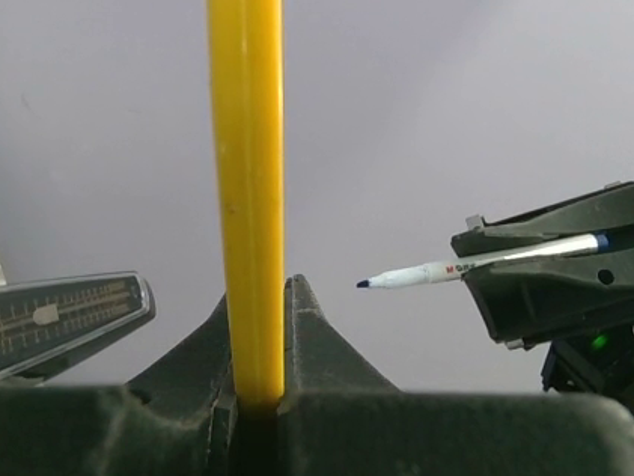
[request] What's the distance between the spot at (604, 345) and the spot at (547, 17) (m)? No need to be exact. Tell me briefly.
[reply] Approximately 0.53 m.
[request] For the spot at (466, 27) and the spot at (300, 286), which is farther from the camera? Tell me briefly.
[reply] The spot at (466, 27) is the farther one.
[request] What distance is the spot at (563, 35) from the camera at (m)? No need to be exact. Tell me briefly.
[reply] 0.77 m.
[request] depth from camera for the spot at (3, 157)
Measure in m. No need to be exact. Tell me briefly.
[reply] Maybe 0.73 m.
